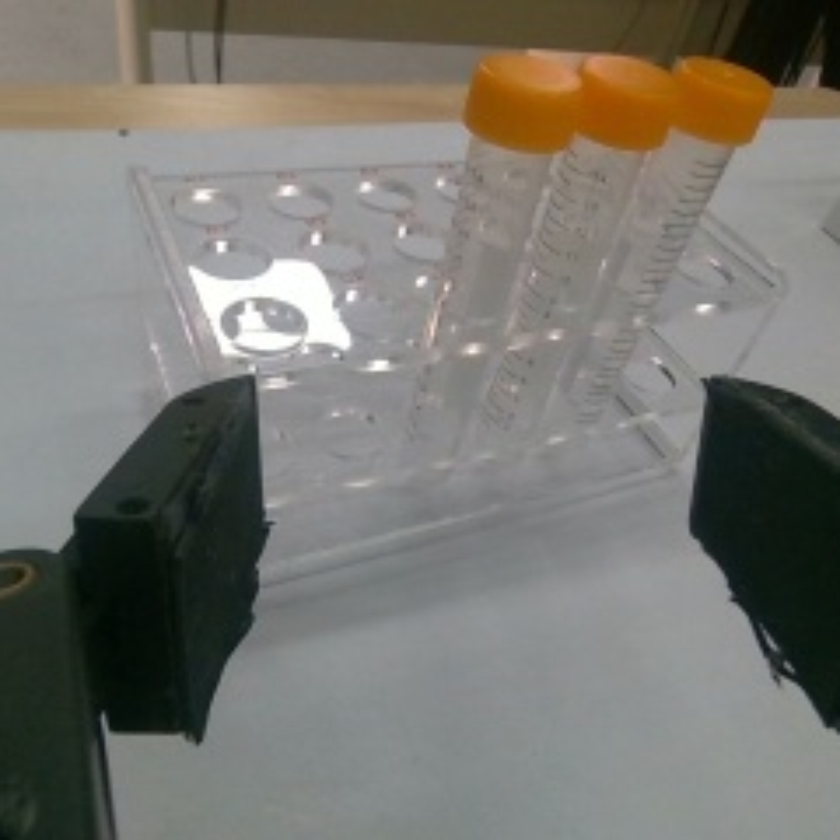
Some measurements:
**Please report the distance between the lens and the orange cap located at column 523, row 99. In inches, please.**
5

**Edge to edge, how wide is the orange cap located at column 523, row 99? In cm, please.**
2

